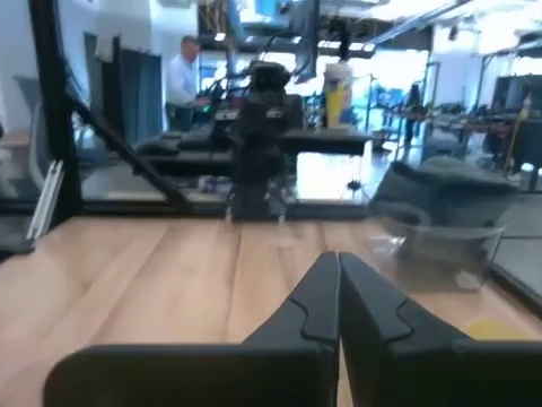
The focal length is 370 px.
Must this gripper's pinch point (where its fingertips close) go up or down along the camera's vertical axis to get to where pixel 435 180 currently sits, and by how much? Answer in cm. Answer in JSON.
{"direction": "up", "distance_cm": 5.2}

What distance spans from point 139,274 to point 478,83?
5087 mm

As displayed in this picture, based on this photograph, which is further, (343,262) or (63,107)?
(63,107)

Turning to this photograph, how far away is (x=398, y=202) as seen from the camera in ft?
1.704

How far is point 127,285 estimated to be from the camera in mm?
500

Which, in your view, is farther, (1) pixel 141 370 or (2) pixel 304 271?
(2) pixel 304 271

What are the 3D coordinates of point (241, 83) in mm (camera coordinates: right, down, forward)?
(-48, -199, 615)

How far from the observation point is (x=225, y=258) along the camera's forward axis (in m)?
0.583

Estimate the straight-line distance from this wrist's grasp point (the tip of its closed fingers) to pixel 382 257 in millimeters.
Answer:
519

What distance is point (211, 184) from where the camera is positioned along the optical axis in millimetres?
944

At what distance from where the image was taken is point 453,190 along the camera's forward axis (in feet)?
1.629

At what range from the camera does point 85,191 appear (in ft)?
2.600

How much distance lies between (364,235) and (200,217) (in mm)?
329

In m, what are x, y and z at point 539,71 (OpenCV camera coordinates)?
(3.272, -1.608, 4.156)

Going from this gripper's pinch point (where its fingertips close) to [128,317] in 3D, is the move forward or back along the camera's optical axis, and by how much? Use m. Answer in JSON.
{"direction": "forward", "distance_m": 0.326}

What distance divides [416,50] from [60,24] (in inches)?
189.21

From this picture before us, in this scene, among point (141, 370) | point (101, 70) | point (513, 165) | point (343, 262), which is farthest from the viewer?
point (513, 165)

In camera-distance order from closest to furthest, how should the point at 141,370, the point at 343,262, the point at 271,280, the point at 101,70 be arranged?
the point at 141,370 → the point at 343,262 → the point at 271,280 → the point at 101,70

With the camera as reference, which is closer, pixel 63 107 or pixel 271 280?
pixel 271 280

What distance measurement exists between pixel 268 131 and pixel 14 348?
0.407 m

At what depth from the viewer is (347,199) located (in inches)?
32.67

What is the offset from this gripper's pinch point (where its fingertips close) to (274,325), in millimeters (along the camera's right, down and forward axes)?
(-20, 2, -44)

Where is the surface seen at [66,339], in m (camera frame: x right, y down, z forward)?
(-0.210, 0.140, 0.395)

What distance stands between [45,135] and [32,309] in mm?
373

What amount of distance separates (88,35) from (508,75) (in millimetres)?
4872

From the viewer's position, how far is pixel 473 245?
46.9cm

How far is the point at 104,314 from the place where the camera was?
1.430 ft
